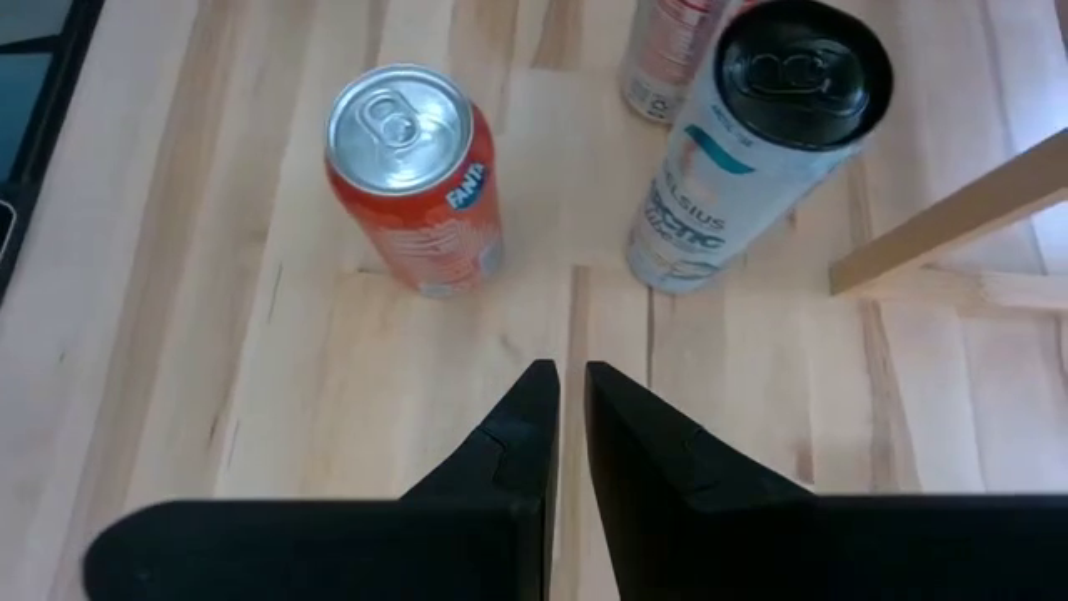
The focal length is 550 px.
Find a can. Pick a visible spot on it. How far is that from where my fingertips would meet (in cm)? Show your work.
Where the fingertips would meet: pixel (583, 388), depth ≈ 10.9 cm
Can: pixel (409, 139), depth ≈ 19.5 cm
Forward = object depth − fingertip depth = 19.5 − 10.9 = 8.6 cm
Right of the fingertips ≈ -5.4 cm
Down from the fingertips ≈ -7.5 cm
Straight-line distance = √(forward² + right² + down²) = √(8.6² + (-5.4)² + (-7.5)²) = 12.6 cm
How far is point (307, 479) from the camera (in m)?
0.278
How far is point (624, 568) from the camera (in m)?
0.080
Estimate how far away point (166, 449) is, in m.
0.282
